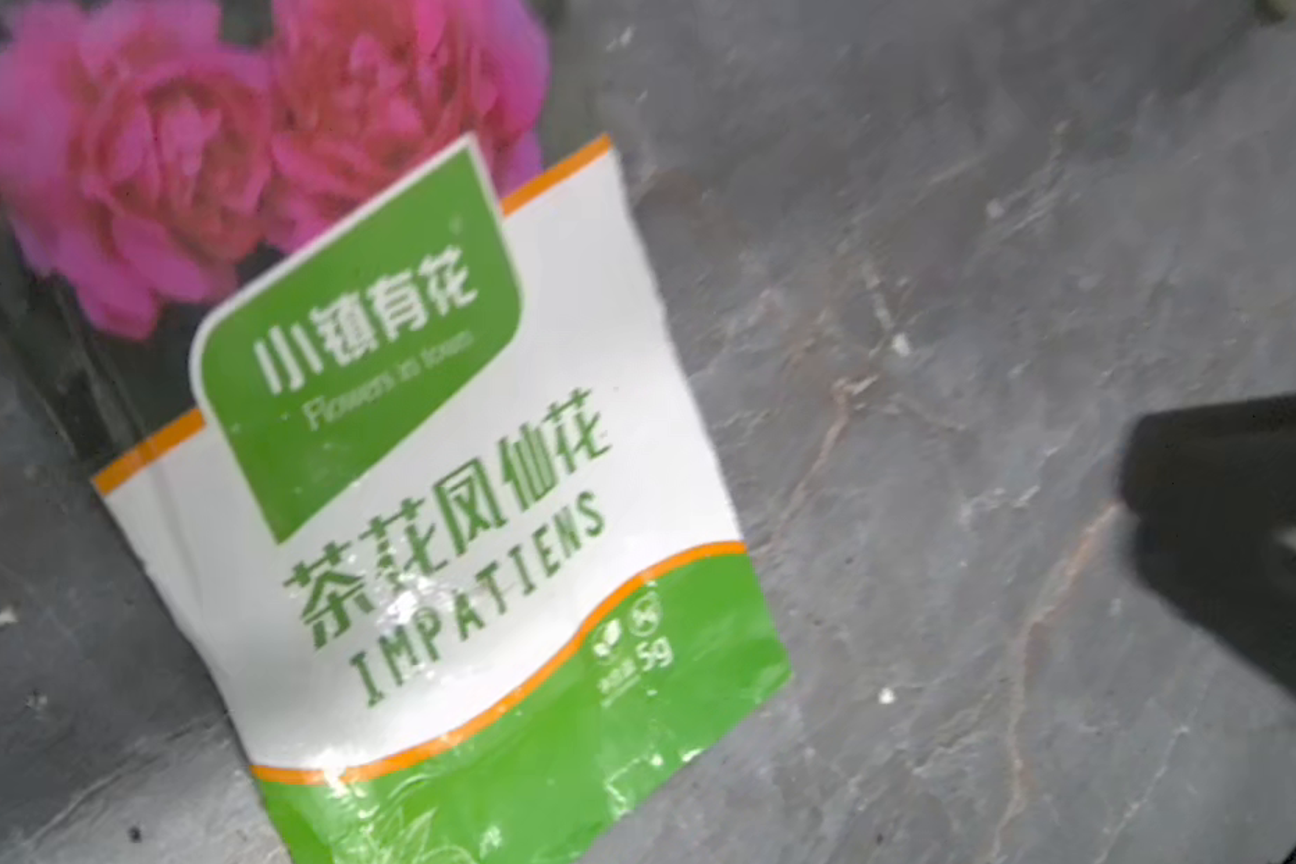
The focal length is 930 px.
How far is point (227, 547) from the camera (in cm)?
13.7
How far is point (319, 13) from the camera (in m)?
0.141
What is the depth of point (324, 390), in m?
0.141
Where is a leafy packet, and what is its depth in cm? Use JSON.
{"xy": [274, 192], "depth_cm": 13.6}
